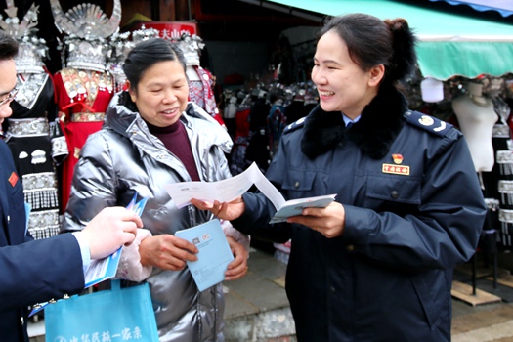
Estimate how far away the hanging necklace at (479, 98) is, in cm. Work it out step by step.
Opposite edges: (468, 93), (492, 106)
Actual span ~ 25.2 cm
Apparent span = sqrt((492 - 468)**2 + (106 - 93)**2) = 27 px
Focal length ~ 460 px
Depth = focal length * actual span / apparent span = 460 * 25.2 / 27 = 429.3 cm
